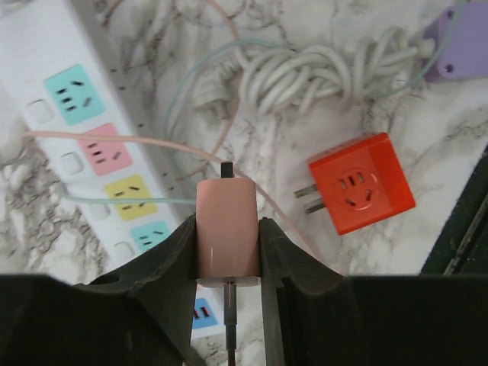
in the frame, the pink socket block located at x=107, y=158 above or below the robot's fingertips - Above
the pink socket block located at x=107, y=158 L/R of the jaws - Left
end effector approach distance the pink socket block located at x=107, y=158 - 8.0 cm
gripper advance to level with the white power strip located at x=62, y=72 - 10.8 cm
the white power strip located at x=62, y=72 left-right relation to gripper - Left
